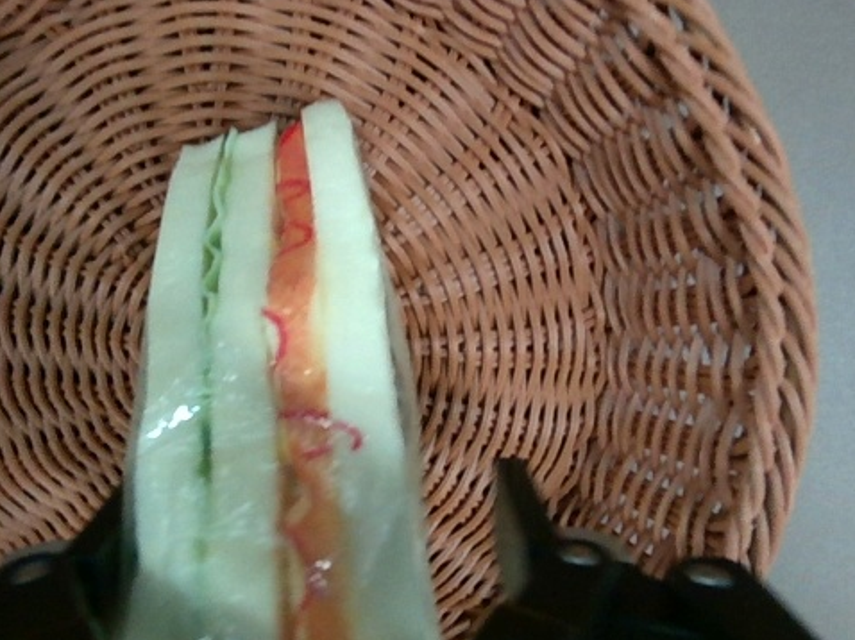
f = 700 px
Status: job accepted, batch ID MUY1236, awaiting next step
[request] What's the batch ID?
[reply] The batch ID is MUY1236.
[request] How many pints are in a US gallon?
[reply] 8 pints
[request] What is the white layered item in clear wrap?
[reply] A wrapped sandwich
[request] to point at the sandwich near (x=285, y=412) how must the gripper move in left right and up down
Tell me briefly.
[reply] Adjust 1.4 centimeters to the left and 2.9 centimeters up.
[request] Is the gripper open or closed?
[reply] Open
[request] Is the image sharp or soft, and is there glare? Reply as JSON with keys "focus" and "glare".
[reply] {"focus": "soft", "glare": true}
